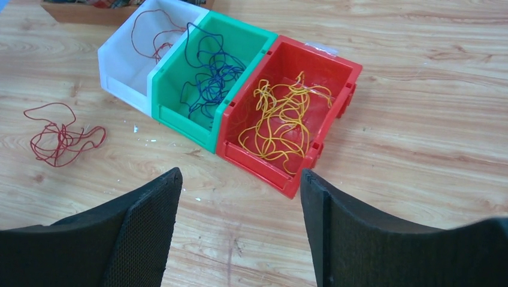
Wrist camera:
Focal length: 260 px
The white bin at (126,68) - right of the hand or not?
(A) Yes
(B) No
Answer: (B)
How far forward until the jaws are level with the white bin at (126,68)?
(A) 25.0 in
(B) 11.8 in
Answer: (B)
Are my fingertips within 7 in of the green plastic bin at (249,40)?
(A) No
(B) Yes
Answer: (A)
